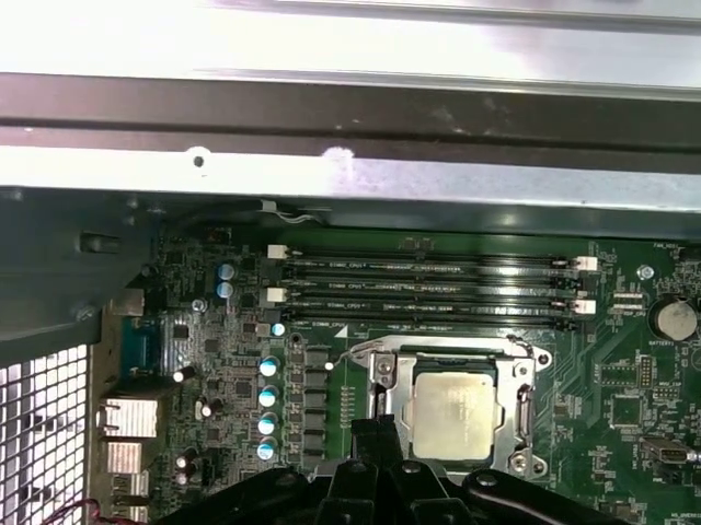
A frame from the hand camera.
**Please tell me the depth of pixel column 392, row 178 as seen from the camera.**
7.2 cm

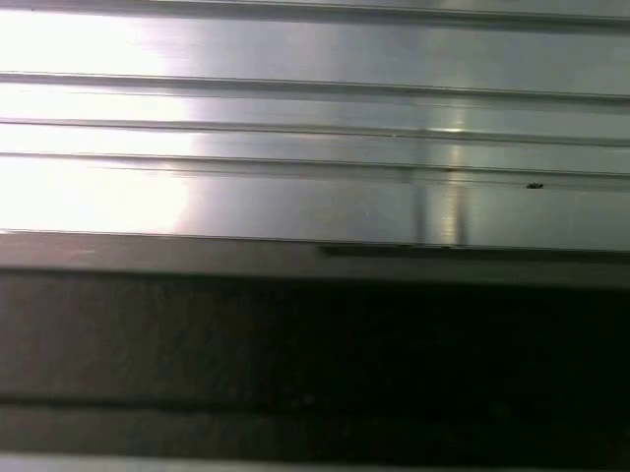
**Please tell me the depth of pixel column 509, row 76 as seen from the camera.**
20.0 cm

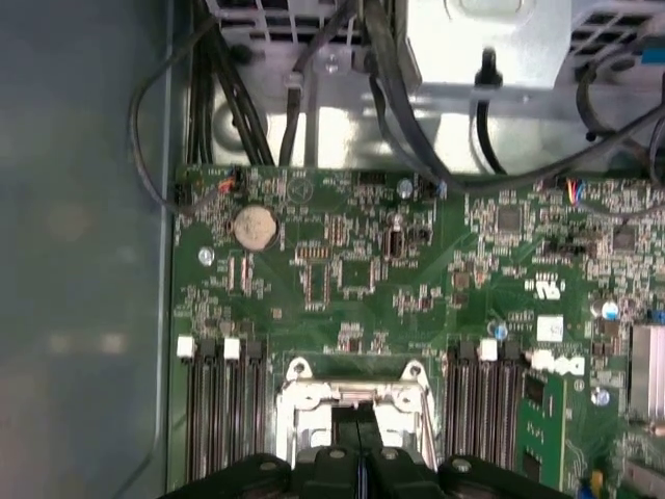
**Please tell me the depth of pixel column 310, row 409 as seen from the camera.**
19.2 cm

